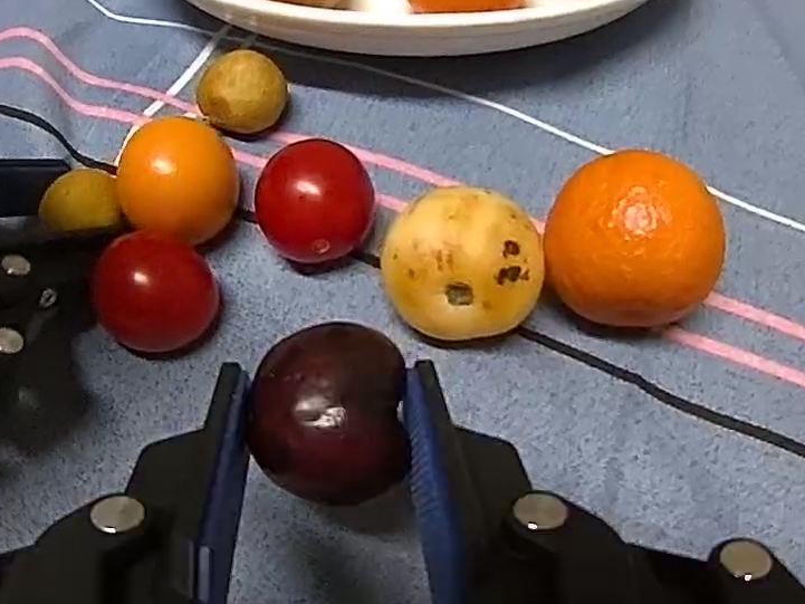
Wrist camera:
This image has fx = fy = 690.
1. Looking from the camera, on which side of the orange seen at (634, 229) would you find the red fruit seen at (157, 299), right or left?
left
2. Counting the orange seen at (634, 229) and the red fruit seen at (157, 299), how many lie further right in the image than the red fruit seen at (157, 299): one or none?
one
